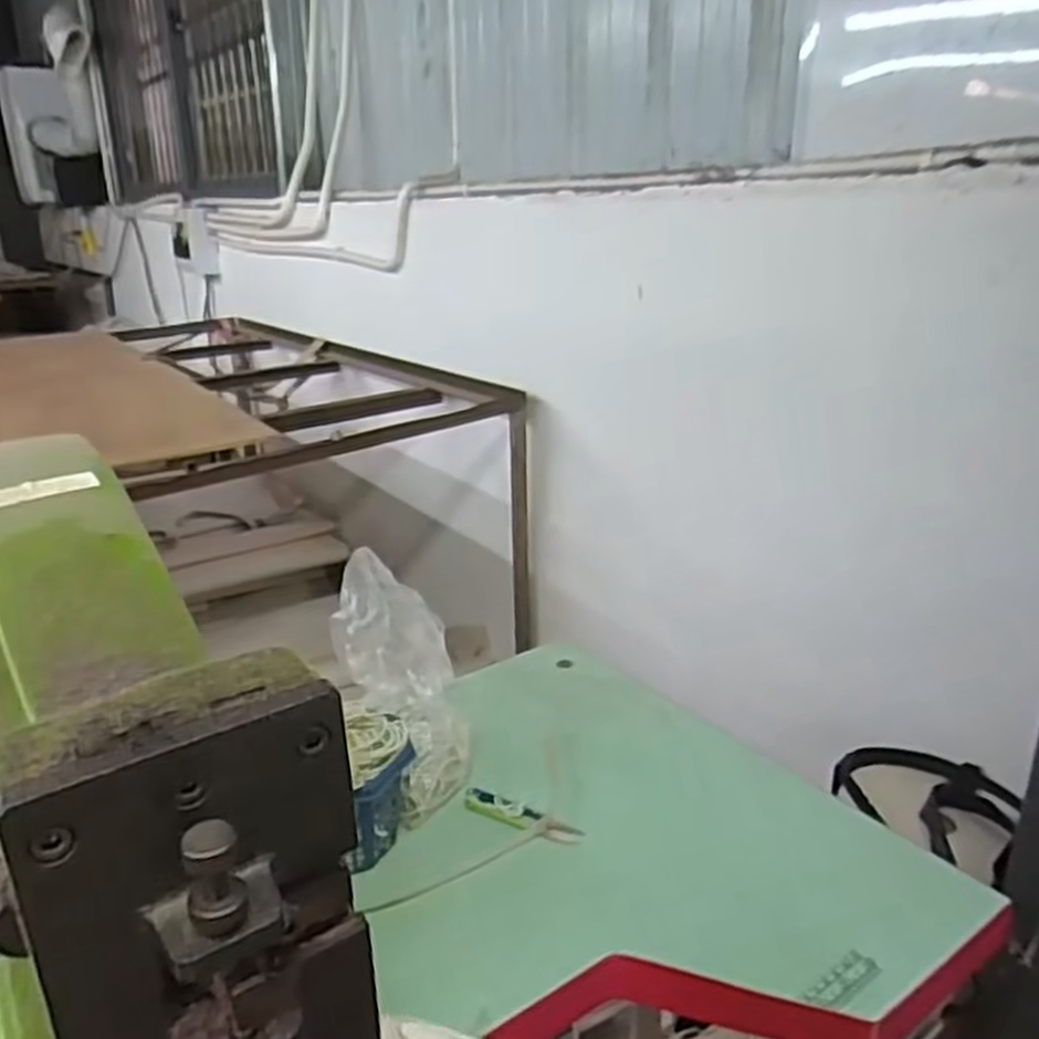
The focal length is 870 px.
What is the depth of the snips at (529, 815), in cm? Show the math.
Edges: (464, 793), (577, 838)
Actual size ~ 10.0 cm
Size in the image = sqrt((577 - 464)**2 + (838 - 793)**2) = 122 px
Distance from the camera = focal length * actual size / size in the image = 870 * 10.0 / 122 = 71.3 cm
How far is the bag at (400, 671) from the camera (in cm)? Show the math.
Edges: (353, 550), (453, 795)
Actual size ~ 24.8 cm
Size in the image = sqrt((453 - 353)**2 + (795 - 550)**2) = 265 px
Distance from the camera = focal length * actual size / size in the image = 870 * 24.8 / 265 = 81.4 cm
